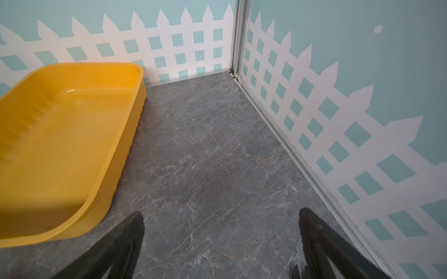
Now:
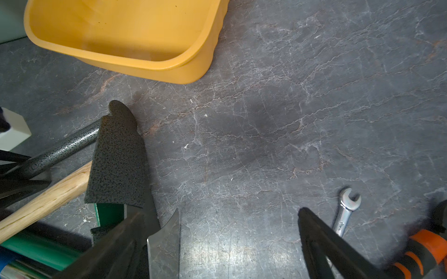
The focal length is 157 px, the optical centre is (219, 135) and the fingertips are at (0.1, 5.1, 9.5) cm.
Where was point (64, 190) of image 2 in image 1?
out of view
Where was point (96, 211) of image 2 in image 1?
out of view
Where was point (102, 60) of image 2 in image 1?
out of view
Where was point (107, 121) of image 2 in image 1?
out of view
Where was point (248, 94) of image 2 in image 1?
[146, 225]
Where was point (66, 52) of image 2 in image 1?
out of view
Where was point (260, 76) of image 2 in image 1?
[156, 206]
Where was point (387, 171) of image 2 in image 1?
[257, 257]
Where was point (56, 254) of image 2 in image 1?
out of view
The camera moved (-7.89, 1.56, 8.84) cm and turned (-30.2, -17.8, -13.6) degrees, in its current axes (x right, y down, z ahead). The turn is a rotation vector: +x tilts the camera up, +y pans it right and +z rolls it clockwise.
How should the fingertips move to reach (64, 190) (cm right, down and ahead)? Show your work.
Same point in image 1: out of view, so can't triangulate
Estimated depth: about 19.6 cm
Right of the camera: about -19.5 cm
Down from the camera: about 6.5 cm
From the fingertips = (right, down, depth) - fingertips = (-19.5, 6.5, 19.6) - (0.1, 5.1, 9.5) = (-19.6, 1.4, 10.1) cm
Between the fingers? no
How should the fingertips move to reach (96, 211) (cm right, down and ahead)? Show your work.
Same point in image 1: out of view, so can't triangulate
Estimated depth: about 15.6 cm
Right of the camera: about -12.3 cm
Down from the camera: about 7.2 cm
From the fingertips = (right, down, depth) - fingertips = (-12.3, 7.2, 15.6) - (0.1, 5.1, 9.5) = (-12.4, 2.1, 6.1) cm
Between the fingers? no
